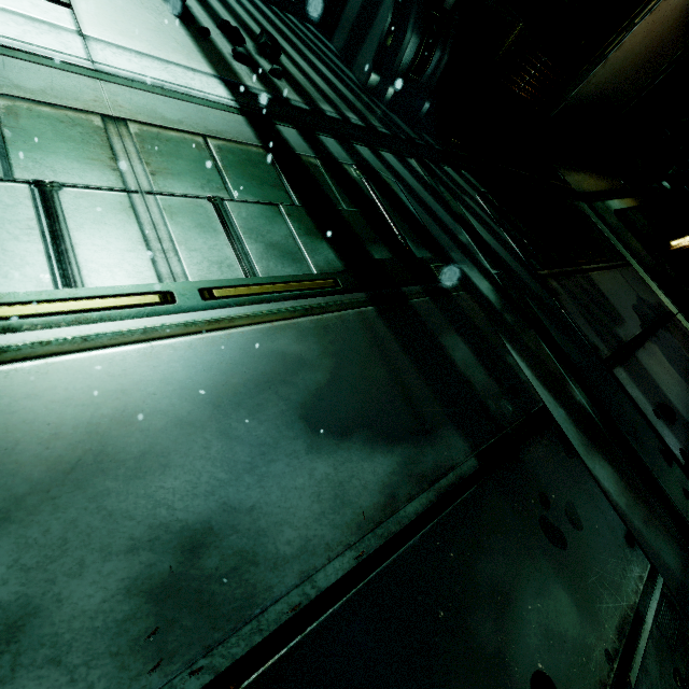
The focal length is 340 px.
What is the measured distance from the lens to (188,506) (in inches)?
27.2

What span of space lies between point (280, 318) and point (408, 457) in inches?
22.3

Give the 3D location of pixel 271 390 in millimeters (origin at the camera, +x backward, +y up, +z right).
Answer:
(-910, -121, -192)

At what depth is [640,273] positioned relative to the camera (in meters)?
3.95

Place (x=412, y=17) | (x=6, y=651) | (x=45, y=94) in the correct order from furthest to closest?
(x=412, y=17), (x=45, y=94), (x=6, y=651)

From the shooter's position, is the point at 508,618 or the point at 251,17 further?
the point at 251,17

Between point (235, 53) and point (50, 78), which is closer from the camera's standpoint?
point (50, 78)

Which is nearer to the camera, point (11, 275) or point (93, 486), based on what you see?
point (93, 486)

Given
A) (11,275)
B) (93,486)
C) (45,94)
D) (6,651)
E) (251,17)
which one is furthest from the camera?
(251,17)

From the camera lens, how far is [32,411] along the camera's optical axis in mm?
644

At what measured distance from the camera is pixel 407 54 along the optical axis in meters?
2.40

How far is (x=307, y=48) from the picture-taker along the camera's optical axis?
231cm

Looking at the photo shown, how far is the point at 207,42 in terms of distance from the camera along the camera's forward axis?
168 cm

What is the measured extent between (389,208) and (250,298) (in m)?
1.06

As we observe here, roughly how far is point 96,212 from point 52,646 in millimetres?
935

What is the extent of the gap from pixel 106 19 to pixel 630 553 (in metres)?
2.92

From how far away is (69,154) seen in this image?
0.98m

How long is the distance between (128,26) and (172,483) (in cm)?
184

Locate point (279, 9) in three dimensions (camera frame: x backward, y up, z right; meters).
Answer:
(-2.42, 2.36, -0.46)

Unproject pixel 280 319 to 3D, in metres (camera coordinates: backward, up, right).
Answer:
(-1.04, 0.08, -0.19)

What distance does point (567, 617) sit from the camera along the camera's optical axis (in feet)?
3.34

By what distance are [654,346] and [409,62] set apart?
2.91 metres

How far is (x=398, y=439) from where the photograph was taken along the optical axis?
1037 millimetres
